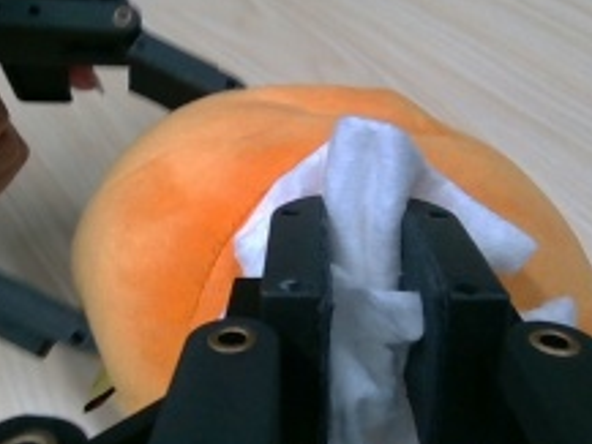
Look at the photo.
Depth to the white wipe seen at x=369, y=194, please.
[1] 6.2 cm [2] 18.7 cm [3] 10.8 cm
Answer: 3
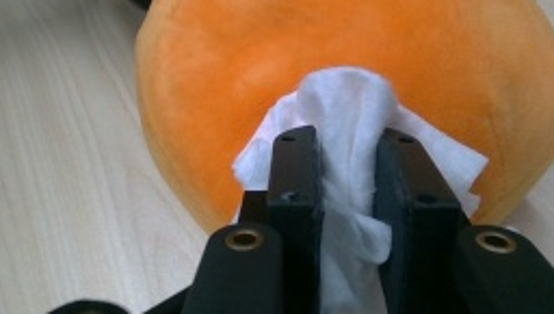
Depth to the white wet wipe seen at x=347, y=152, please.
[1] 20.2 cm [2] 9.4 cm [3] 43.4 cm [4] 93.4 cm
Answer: 2
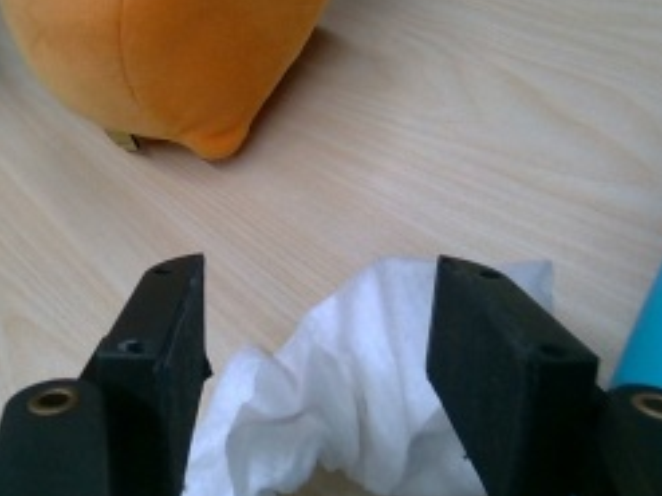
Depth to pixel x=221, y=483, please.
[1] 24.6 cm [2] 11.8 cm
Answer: 2
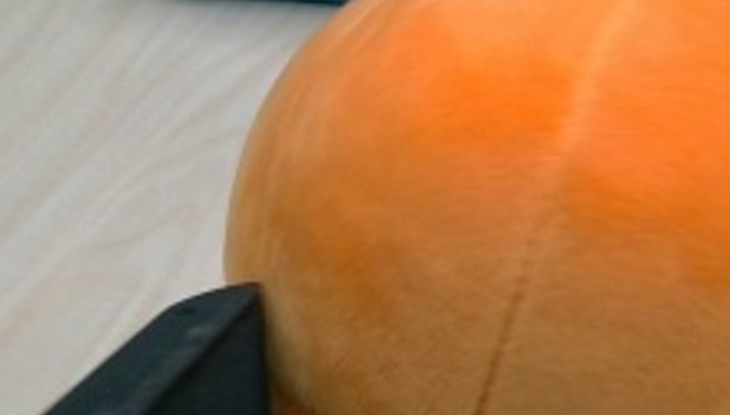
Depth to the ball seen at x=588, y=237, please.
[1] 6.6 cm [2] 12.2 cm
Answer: 1
